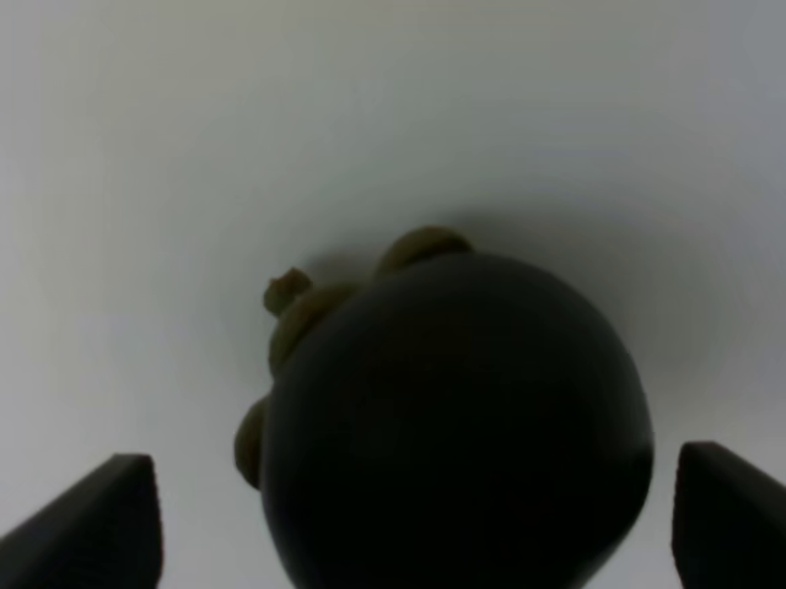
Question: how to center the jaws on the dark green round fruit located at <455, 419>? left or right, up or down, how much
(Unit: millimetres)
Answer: 4 mm to the right / 16 mm up

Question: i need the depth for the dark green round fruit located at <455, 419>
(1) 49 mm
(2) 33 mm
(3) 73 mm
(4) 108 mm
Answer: (4) 108 mm

